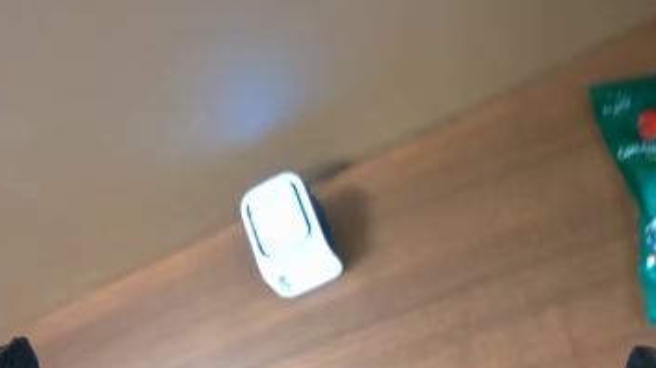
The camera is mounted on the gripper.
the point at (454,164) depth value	75.1 centimetres
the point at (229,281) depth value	82.2 centimetres
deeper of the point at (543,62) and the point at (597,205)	the point at (543,62)
